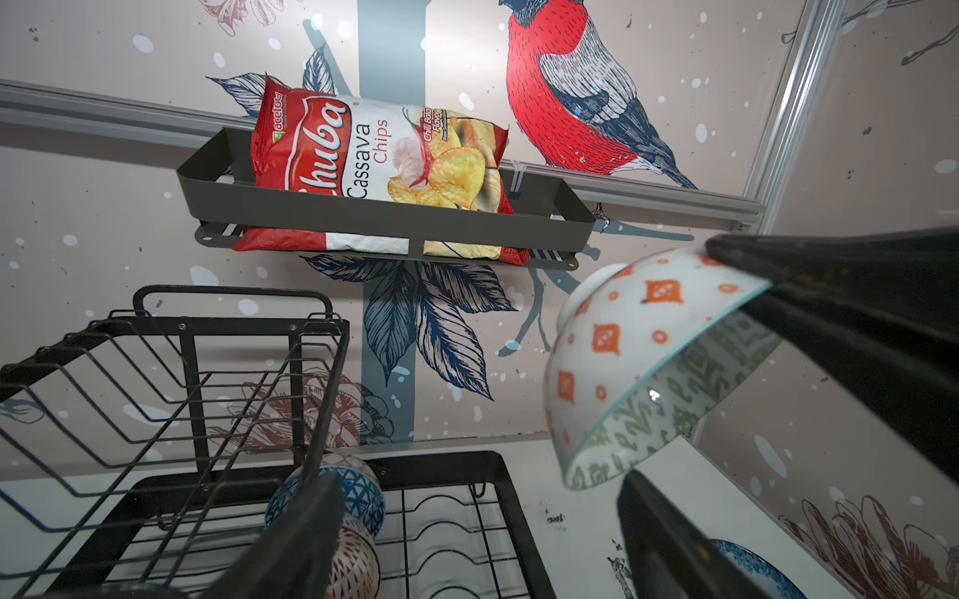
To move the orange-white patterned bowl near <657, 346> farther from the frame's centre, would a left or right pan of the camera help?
Left
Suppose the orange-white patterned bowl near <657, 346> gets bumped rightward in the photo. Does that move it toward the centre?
No
